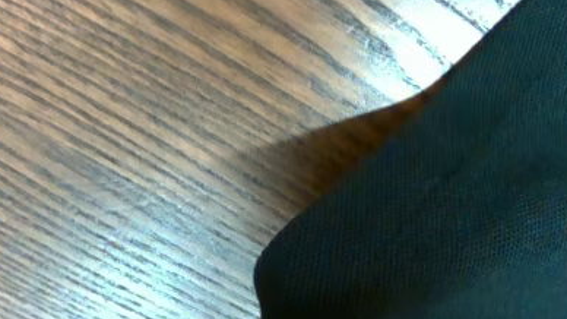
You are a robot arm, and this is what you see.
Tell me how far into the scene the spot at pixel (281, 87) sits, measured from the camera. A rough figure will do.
approximately 112 mm
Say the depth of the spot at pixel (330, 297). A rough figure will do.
approximately 122 mm
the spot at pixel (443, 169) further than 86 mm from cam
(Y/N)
Y
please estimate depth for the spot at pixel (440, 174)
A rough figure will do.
approximately 116 mm
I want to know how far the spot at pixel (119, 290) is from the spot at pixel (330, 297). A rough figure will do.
approximately 58 mm
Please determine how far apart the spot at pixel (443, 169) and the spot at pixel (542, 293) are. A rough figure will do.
approximately 43 mm
